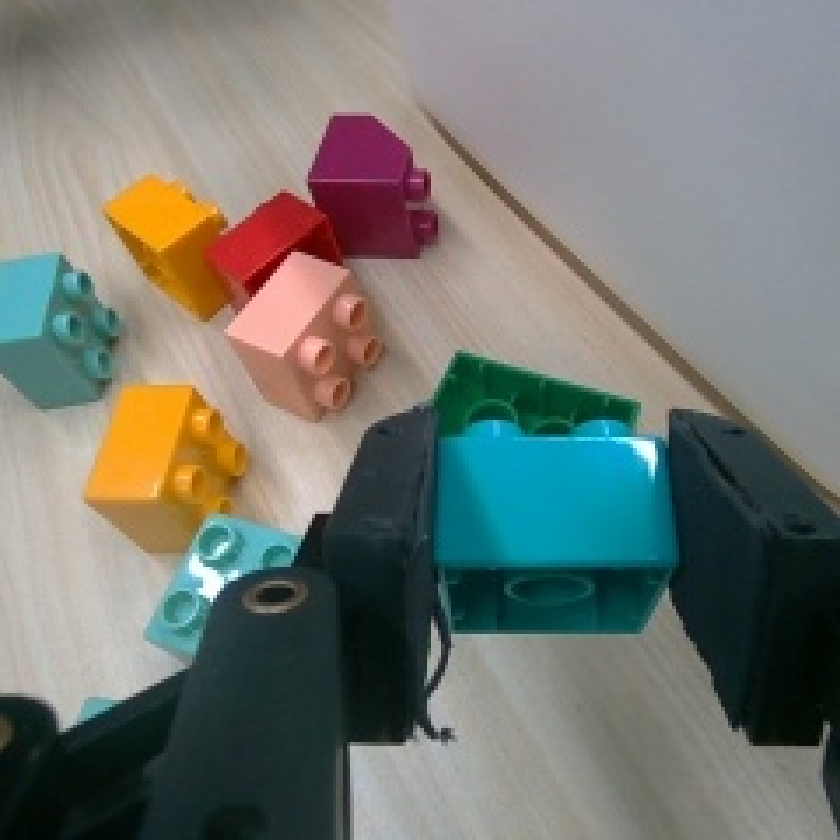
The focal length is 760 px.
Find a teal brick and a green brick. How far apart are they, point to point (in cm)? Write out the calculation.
Teal brick: pixel (551, 516), depth ≈ 9.6 cm
Green brick: pixel (533, 397), depth ≈ 18.6 cm
Gap in the image plane ≈ 1.8 cm
Depth gap = 18.6 - 9.6 = 9.0 cm
Straight-line distance = √(gap in the image plane² + depth gap²) = √(1.8² + 9.0²) = 9.2 cm
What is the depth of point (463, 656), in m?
0.175
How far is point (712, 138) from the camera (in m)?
0.143
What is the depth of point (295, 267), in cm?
20.2
